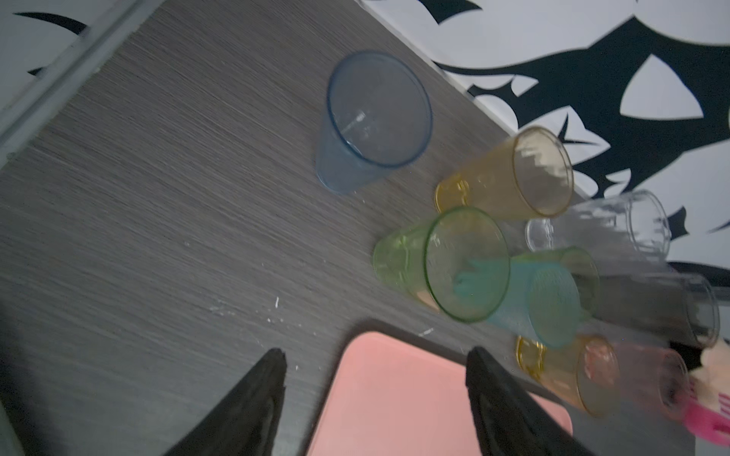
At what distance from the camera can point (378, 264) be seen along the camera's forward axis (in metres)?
0.296

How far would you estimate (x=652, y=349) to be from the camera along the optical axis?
1.226ft

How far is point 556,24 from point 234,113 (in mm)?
406

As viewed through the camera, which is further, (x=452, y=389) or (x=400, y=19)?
(x=400, y=19)

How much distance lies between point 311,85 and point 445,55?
0.748 ft

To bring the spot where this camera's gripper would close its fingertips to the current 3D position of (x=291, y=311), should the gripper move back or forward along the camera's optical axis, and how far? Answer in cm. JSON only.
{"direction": "forward", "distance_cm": 18.1}

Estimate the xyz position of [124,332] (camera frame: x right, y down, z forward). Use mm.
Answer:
(-221, 95, 224)

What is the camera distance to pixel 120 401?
0.218 m

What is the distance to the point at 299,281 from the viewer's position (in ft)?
0.927

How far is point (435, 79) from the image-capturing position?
389 mm

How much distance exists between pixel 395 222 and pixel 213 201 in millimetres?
209

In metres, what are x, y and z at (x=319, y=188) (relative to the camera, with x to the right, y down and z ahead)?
(-0.065, -0.033, 0.305)

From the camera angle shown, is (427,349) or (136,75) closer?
(136,75)

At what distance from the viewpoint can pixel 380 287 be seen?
316mm

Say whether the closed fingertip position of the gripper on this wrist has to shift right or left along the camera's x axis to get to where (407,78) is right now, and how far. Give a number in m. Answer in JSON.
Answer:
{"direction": "right", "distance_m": 0.026}

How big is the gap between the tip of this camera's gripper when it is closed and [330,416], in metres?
0.239

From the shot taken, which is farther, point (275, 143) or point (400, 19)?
point (400, 19)

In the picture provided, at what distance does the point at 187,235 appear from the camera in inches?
9.87

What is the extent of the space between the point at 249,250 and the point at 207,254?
3.8cm

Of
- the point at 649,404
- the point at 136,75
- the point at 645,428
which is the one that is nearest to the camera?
the point at 136,75

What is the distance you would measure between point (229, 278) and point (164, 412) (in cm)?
11.6

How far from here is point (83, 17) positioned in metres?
0.276

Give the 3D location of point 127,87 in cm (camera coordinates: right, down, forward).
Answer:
(-24.2, -11.8, 24.8)

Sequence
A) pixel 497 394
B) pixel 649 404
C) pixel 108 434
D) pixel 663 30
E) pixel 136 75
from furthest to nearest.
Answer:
pixel 649 404
pixel 663 30
pixel 136 75
pixel 108 434
pixel 497 394

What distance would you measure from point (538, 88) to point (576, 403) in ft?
1.326

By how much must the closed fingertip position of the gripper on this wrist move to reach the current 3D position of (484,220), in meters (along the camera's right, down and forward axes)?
(0.093, -0.049, 0.120)

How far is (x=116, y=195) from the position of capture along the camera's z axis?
0.768 feet
